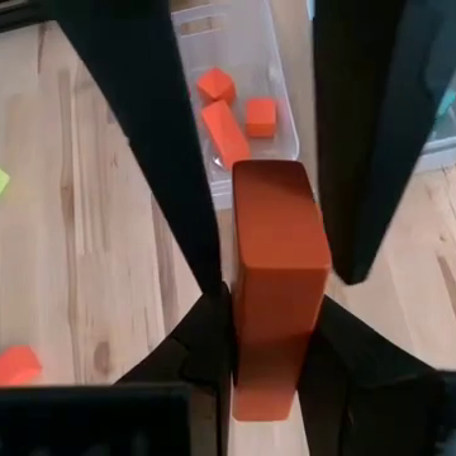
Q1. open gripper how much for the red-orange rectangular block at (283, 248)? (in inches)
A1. 0.6

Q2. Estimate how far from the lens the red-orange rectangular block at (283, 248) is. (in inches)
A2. 2.7

